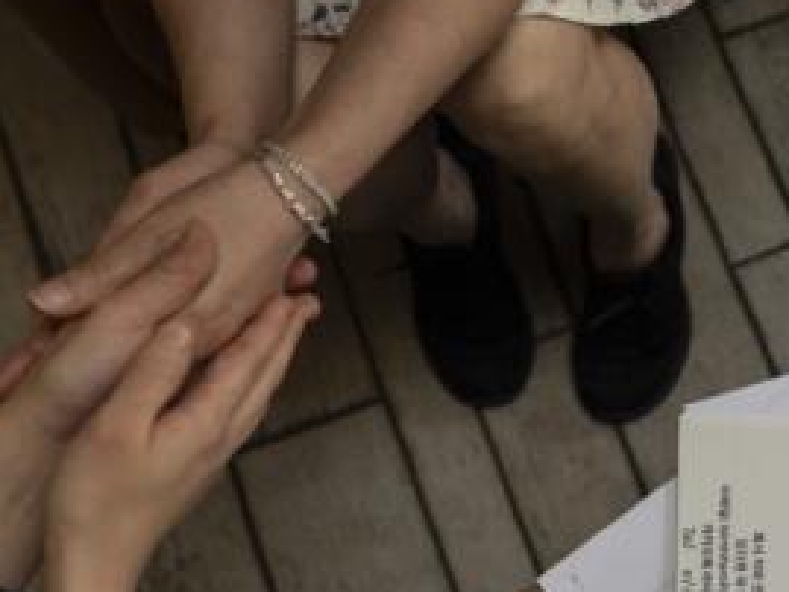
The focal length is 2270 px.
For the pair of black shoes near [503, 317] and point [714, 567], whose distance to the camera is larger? The pair of black shoes near [503, 317].
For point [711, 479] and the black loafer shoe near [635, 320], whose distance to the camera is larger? The black loafer shoe near [635, 320].
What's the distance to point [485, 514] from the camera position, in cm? Around 170.8 cm.
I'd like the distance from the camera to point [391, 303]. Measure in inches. Around 69.5 in.
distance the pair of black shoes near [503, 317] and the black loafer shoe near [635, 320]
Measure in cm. Around 10.4 cm.
